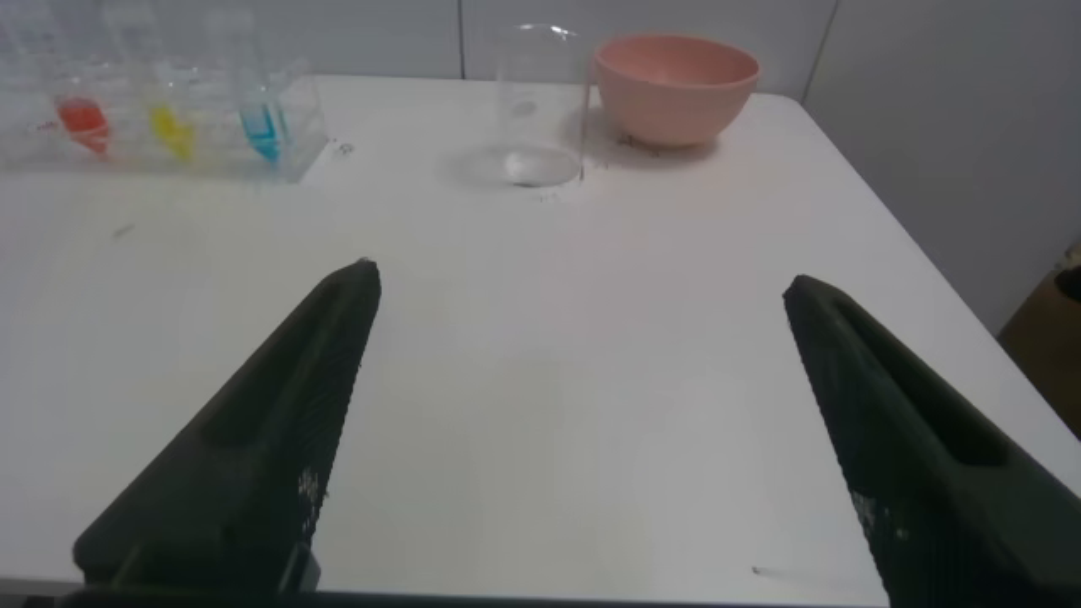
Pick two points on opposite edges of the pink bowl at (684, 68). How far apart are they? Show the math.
Physical size ≈ 12.8 cm
Opposite edges: (600, 91), (752, 91)
Apparent size = 752 - 600 = 152 px
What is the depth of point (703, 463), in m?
0.26
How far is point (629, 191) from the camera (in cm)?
45.4
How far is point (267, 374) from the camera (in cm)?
8.6
